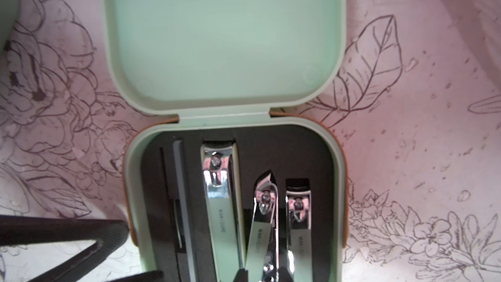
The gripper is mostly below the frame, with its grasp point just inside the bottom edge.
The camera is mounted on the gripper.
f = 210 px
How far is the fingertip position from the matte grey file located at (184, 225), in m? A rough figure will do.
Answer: 0.05 m
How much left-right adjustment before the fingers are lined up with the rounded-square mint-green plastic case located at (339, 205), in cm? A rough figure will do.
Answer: Right by 4 cm
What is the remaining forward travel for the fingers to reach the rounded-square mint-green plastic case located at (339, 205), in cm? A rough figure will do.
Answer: 2 cm
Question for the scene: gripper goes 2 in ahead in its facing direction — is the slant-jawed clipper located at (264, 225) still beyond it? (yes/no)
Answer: No
